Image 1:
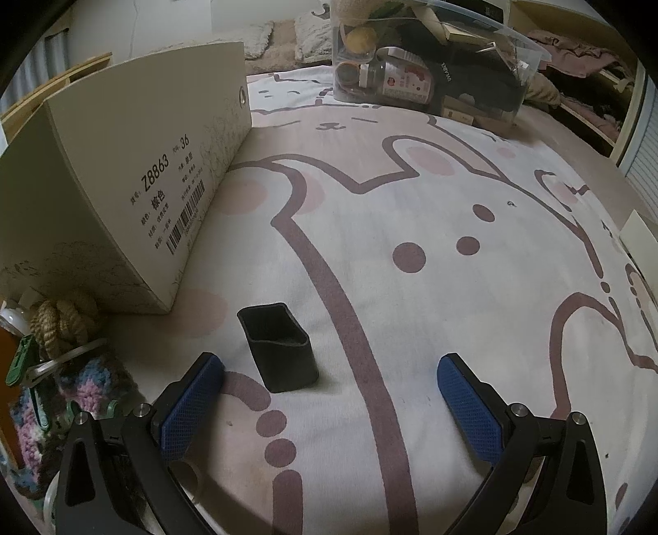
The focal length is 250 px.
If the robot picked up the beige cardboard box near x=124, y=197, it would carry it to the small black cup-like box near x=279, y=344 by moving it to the right in the frame.
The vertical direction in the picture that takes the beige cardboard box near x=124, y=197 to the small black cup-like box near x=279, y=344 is down.
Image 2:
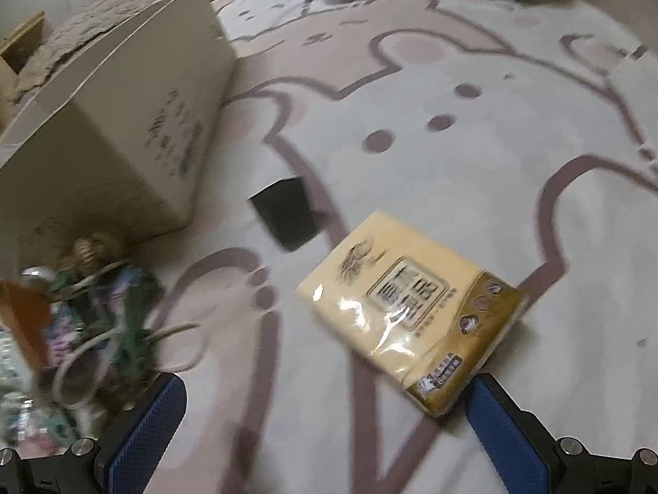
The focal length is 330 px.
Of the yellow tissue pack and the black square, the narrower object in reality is the black square.
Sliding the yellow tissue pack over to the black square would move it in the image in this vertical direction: up.
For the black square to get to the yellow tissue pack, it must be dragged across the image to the right.
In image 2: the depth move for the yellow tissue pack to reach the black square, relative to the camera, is farther
